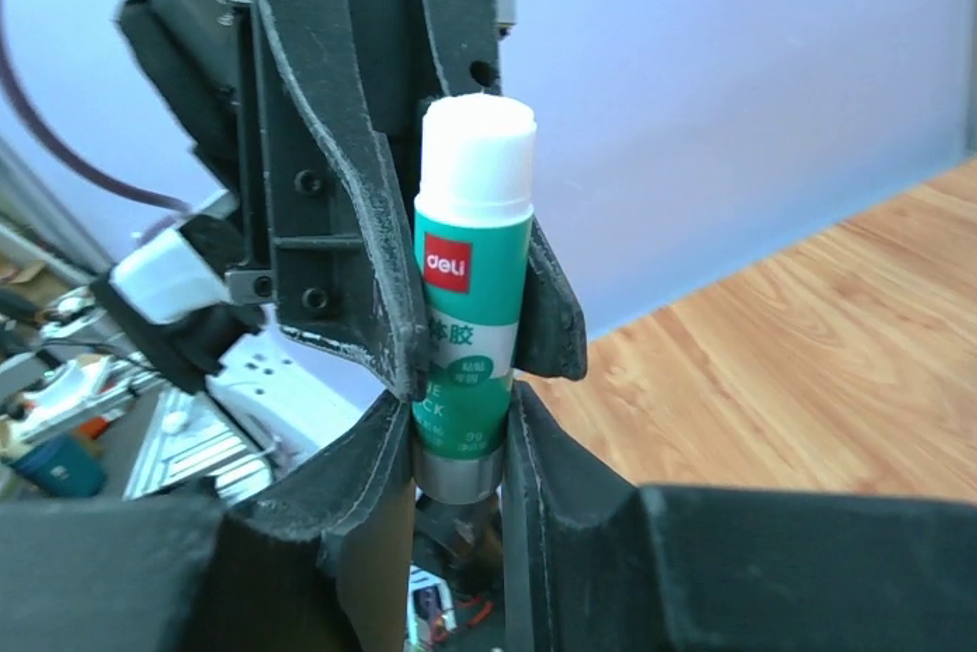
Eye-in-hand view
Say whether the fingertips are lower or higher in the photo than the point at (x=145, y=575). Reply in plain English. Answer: The fingertips are higher in the photo.
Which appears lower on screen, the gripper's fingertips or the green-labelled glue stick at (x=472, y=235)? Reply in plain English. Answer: In the picture, the gripper's fingertips appear lower than the green-labelled glue stick at (x=472, y=235).
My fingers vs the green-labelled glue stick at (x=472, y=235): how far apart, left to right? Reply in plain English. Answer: Should be 0.009 metres to the right.
